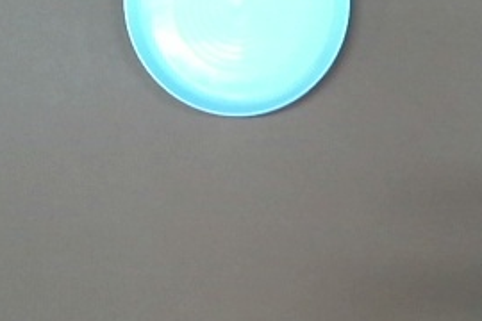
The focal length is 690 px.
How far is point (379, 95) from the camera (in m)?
0.59
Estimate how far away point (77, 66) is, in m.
0.59
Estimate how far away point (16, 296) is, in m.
0.61
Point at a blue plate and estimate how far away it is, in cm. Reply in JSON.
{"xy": [236, 0], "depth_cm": 57.7}
